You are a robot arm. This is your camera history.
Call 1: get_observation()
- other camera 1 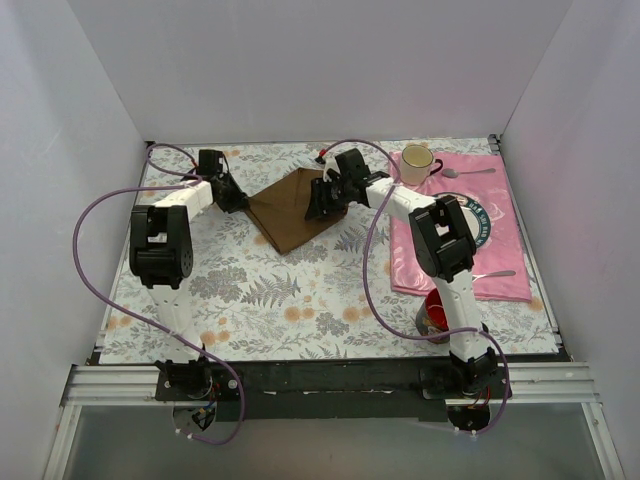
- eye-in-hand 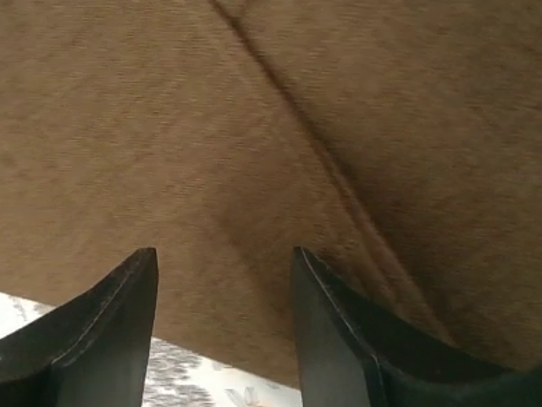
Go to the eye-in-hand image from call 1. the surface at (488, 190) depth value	6 inches
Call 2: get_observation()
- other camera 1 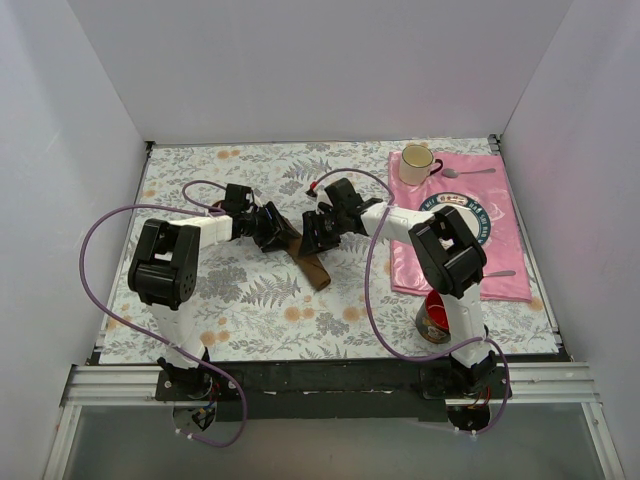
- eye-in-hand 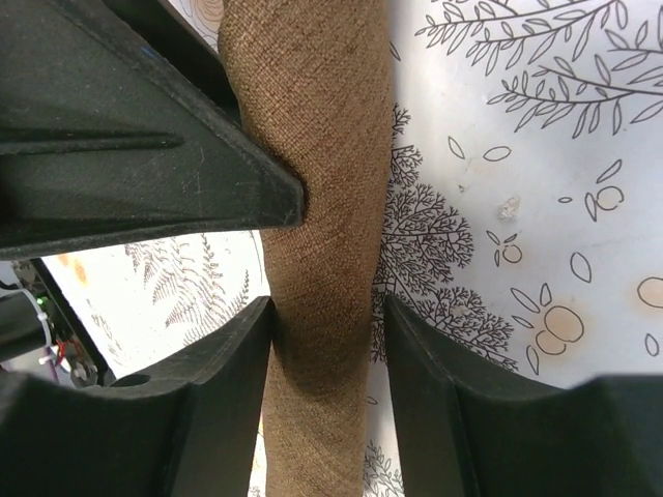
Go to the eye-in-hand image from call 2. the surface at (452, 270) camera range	5 inches
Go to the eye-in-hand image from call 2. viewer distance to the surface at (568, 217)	4 inches
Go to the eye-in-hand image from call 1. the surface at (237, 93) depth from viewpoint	7 inches
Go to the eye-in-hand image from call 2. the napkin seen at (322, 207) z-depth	5 inches
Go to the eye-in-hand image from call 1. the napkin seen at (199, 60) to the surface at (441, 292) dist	4 inches
